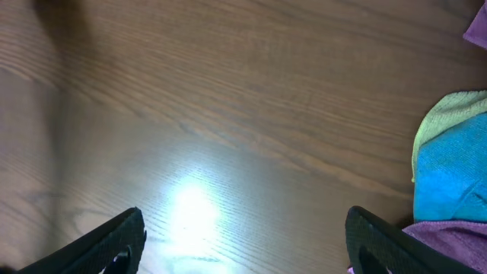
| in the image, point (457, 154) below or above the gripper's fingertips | above |
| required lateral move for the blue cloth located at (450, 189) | right |
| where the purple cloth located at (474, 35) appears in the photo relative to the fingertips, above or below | above |
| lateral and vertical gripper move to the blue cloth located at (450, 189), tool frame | 9.2 in to the right and 3.8 in down |
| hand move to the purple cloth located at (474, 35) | 10.7 in to the right, 2.3 in up and 9.4 in forward |
